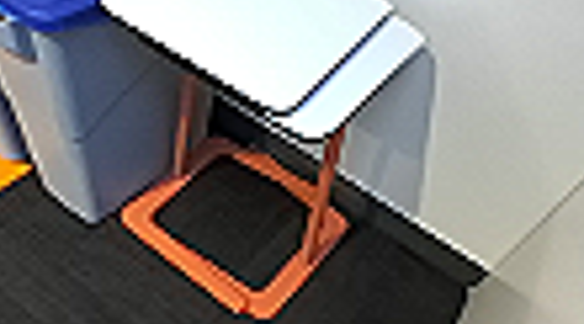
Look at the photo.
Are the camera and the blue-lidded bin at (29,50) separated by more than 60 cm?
yes
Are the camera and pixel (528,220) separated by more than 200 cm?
no
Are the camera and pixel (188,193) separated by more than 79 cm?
yes
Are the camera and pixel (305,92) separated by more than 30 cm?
yes
